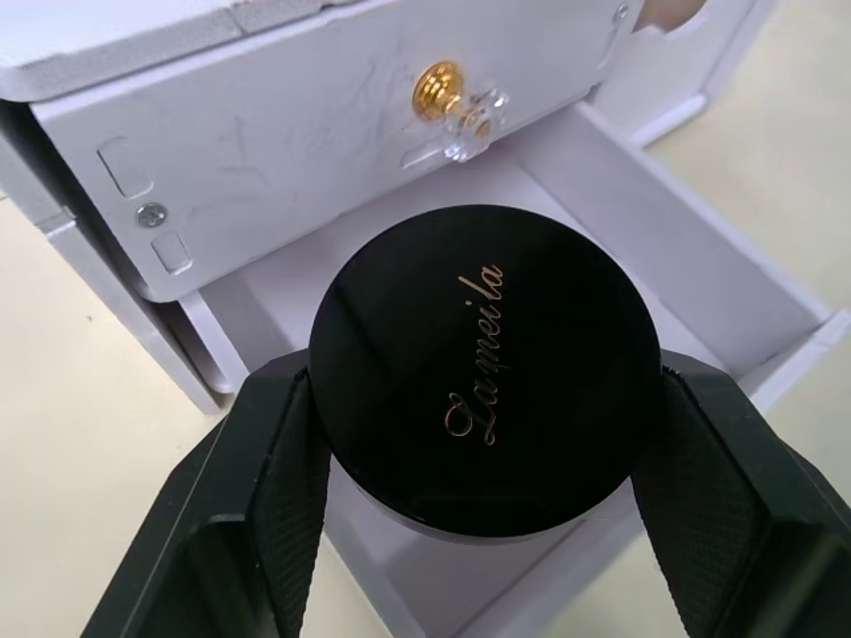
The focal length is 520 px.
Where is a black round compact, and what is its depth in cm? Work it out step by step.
Position in the image: (486, 368)
Opposite edges: (311, 385), (659, 358)
Apparent size = sqrt((659 - 311)**2 + (385 - 358)**2) = 349 px
True size ~ 5.2 cm
Distance = focal length * true size / apparent size = 520 * 5.2 / 349 = 7.7 cm
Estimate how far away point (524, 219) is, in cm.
8.7
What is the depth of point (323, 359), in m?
0.078
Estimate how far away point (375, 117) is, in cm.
11.6
